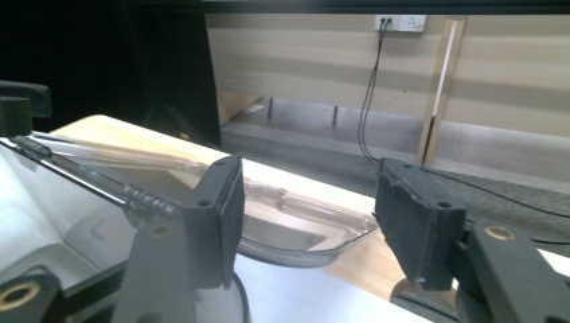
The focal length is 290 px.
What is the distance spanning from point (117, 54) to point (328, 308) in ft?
4.617

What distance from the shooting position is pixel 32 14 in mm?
975

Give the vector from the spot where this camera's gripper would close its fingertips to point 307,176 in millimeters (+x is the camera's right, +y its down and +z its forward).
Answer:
(98, 69, 1269)

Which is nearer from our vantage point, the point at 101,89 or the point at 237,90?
the point at 101,89

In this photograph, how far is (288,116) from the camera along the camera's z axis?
74.60 inches

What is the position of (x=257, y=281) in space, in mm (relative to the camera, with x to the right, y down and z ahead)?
(-17, 78, 188)

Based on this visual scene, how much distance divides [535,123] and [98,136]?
4.355 feet

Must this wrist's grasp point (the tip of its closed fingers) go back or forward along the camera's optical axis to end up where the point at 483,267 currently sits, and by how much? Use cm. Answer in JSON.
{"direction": "back", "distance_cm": 5.5}

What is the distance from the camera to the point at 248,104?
6.644 feet

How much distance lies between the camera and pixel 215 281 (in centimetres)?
7.5

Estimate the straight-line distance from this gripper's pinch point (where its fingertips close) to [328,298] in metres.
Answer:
0.099

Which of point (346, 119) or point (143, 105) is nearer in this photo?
point (143, 105)

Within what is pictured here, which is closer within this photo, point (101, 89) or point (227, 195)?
point (227, 195)

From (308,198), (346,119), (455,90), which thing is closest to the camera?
(308,198)

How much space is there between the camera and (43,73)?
103.7 centimetres

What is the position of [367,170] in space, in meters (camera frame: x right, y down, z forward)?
(0.391, 0.044, 1.375)

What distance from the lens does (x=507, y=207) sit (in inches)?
44.67

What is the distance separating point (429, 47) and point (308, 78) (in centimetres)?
51.5

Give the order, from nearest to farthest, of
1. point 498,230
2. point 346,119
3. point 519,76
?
1. point 498,230
2. point 519,76
3. point 346,119

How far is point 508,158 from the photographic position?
134.7 centimetres

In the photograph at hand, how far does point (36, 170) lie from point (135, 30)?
1251 millimetres

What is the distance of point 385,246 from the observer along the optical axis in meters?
0.227

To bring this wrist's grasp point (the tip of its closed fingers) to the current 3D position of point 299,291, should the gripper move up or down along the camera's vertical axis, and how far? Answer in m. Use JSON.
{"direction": "down", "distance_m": 0.074}

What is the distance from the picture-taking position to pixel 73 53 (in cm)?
109.9

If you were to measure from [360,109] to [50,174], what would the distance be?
50.19 inches

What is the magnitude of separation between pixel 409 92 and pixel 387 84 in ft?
0.298

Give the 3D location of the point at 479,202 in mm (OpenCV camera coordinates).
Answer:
(786, 168, 1171)
